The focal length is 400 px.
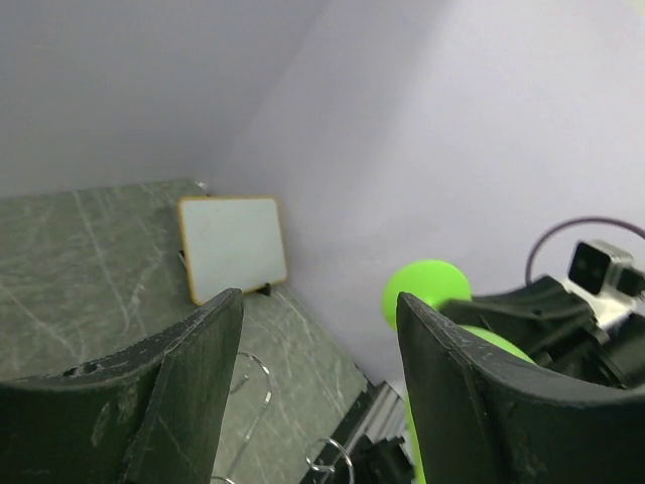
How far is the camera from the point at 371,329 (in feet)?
3.221

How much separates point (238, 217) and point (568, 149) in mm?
670

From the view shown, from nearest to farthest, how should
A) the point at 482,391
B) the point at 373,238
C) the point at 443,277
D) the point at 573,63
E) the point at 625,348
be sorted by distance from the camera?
the point at 482,391 → the point at 443,277 → the point at 625,348 → the point at 573,63 → the point at 373,238

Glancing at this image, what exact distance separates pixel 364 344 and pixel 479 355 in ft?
3.113

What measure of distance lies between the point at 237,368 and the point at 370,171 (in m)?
0.505

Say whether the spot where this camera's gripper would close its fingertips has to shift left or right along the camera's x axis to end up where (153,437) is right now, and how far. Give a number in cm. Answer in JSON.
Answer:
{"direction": "left", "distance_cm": 3.3}

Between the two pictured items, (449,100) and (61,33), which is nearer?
(61,33)

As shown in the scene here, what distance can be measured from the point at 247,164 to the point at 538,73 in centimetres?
68.4

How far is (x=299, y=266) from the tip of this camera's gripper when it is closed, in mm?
888

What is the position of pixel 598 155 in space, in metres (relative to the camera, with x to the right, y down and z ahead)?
(0.505, -0.162, 0.712)

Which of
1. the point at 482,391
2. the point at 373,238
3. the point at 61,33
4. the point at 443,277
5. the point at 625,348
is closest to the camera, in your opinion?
the point at 482,391

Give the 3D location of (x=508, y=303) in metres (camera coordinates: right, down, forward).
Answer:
(0.161, 0.050, 0.339)

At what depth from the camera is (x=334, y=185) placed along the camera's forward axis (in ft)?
3.089

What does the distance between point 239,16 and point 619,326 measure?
2.425ft

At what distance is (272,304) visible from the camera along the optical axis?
3.072 ft

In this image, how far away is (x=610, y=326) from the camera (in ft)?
1.117

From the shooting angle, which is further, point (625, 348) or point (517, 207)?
point (517, 207)

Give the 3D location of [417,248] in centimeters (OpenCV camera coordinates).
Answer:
(21.5, 0.9, 88.5)

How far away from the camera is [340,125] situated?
903 mm

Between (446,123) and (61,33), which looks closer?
(61,33)

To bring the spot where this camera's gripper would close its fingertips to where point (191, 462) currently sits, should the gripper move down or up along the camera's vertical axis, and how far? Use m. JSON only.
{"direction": "down", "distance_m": 0.035}

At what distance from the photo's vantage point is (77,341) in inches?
23.55

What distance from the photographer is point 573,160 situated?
2.389 feet

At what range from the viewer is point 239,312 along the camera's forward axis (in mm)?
147

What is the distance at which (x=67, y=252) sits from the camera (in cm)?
68.7

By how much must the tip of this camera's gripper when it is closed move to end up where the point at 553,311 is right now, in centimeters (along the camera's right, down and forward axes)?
(19.2, 3.7, 17.7)

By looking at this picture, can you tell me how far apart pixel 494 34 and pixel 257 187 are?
62.9 centimetres
